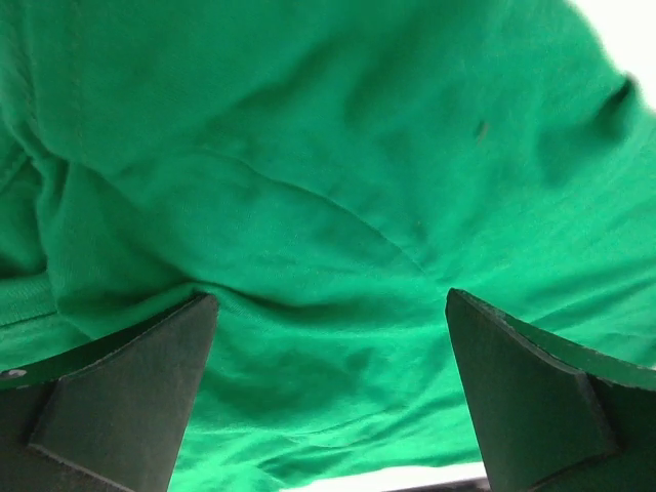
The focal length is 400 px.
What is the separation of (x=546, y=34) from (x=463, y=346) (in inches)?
3.79

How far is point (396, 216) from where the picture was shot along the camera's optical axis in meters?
0.143

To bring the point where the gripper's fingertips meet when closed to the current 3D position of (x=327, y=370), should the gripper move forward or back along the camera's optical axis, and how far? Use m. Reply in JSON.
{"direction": "forward", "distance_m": 0.056}

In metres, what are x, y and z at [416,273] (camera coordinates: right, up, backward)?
(0.037, -0.007, -0.165)

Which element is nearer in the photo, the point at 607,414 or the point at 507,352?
the point at 607,414

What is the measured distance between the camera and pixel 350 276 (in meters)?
0.154

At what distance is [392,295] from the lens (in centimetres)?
17.3

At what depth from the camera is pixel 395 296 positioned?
0.174 m

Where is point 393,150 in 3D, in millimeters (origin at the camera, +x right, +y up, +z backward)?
(21, 32, -124)

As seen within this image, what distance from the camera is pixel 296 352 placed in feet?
0.612

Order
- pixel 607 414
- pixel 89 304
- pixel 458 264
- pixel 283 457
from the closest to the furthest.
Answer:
pixel 607 414 < pixel 89 304 < pixel 458 264 < pixel 283 457

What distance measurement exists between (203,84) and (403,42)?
5.1 centimetres

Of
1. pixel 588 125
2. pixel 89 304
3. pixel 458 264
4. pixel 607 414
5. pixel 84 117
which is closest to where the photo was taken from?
pixel 607 414

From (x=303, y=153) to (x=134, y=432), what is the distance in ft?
0.271

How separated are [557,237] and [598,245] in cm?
3.3

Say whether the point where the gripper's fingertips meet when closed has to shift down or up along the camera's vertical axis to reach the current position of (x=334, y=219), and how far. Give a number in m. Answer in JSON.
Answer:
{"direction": "up", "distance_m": 0.029}

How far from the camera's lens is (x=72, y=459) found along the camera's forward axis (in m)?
0.072

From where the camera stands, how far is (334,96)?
0.107 metres

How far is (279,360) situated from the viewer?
18.6 cm

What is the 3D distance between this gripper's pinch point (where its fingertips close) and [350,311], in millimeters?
26

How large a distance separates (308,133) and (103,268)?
2.82 inches

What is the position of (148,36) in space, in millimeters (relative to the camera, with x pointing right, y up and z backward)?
(-38, 47, -85)

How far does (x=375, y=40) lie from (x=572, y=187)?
0.108 m

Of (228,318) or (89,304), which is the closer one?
(89,304)

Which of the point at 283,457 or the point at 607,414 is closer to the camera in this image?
the point at 607,414

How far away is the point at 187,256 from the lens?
0.127 meters

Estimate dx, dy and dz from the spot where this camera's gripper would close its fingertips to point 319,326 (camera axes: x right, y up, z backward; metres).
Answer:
(-0.001, -0.013, -0.020)
